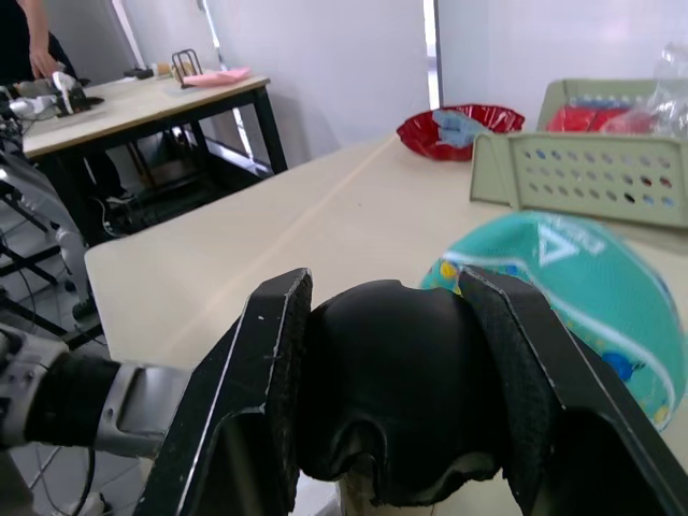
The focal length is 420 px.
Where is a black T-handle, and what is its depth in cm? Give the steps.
Position in the image: (381, 398)
Endpoints: (300, 393), (501, 393)
Span in the image = 501 − 300 = 201 px
Actual span ≈ 3.5 cm
Depth = focal length × actual span / span in the image = 420 × 3.5 / 201 = 7.3 cm
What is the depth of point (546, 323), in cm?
6.6
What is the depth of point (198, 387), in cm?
6.1
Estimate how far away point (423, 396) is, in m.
0.07
